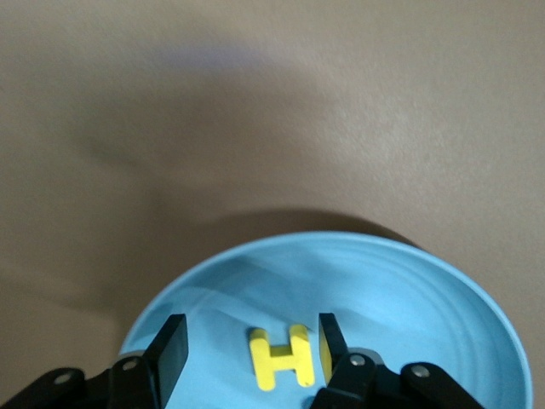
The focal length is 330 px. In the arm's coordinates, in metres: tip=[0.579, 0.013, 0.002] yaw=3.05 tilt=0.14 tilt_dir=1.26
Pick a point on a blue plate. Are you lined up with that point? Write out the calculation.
Blue plate: at (402, 304)
Spot straight below the gripper: (252, 325)
Error right in the picture ~ 0.071 m
Error up in the picture ~ 0.014 m
Picture right, in the arm's axes = (cos(yaw), sin(yaw)) = (cos(3.05), sin(3.05)) = (-0.996, 0.091)
Picture up, in the arm's axes = (-sin(yaw), cos(yaw)) = (-0.091, -0.996)
Move = error right * picture right + error up * picture up = 0.071 * (-0.996, 0.091) + 0.014 * (-0.091, -0.996) = (-0.072, -0.007) m
Target = tip + move = (0.579, 0.013) + (-0.072, -0.007) = (0.507, 0.006) m
Length of the move = sqrt((-0.072)**2 + (-0.007)**2) = 0.072 m
Lined up (within 0.02 m)? 0.072 >= 0.02, so no
